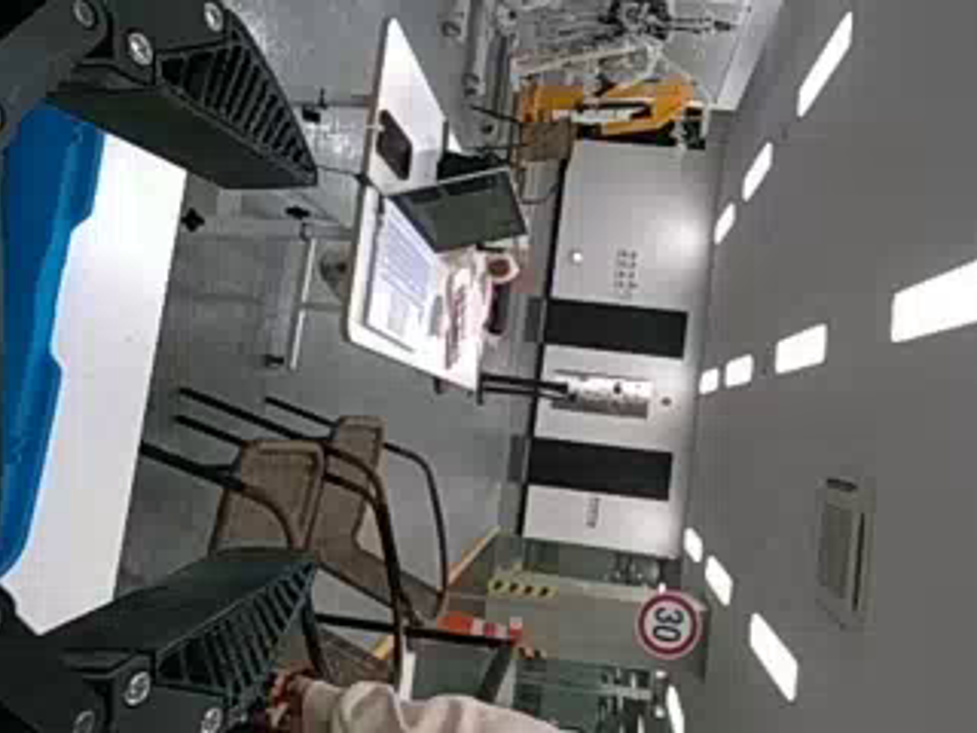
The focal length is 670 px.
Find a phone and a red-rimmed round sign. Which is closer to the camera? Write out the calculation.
Phone: pixel (392, 142), depth ≈ 120.8 cm
Red-rimmed round sign: pixel (670, 630), depth ≈ 467.7 cm
Comparison: 120.8 < 467.7
Closer: phone
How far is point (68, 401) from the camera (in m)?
0.471
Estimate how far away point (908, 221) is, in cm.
371.9
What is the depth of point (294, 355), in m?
2.272
